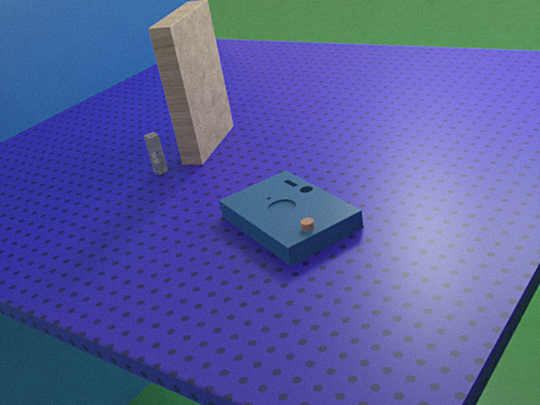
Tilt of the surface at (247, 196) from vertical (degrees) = 90
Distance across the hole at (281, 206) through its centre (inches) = 1.5
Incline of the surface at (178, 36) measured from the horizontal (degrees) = 90
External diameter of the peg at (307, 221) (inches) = 0.7
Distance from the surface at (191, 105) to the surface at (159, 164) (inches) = 4.5
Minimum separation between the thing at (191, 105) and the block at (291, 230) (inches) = 7.1
